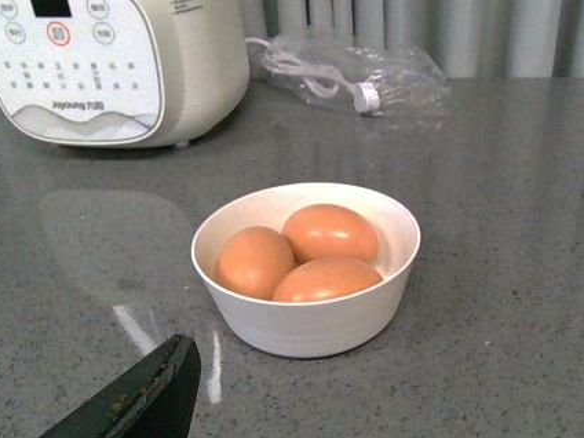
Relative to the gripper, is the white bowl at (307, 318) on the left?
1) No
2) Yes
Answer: 2) Yes
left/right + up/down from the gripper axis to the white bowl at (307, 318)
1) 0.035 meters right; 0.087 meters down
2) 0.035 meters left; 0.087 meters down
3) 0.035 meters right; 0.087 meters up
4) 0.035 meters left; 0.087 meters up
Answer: 2) 0.035 meters left; 0.087 meters down
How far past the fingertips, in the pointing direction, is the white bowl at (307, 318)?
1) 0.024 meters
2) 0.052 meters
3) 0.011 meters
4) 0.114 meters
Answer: 4) 0.114 meters
